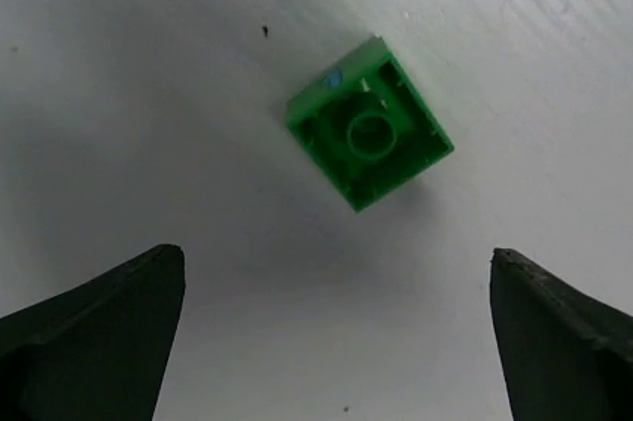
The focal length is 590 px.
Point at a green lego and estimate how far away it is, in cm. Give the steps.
Location: (361, 118)
Endpoints: (327, 71), (403, 182)
Size in pixels = √((403 - 327)² + (182 - 71)²) = 135 px
True size ≈ 3.6 cm
Depth = focal length · true size / size in pixels = 590 · 3.6 / 135 = 15.7 cm
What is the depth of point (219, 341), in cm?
20.3
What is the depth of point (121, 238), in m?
0.181
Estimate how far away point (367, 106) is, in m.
0.148
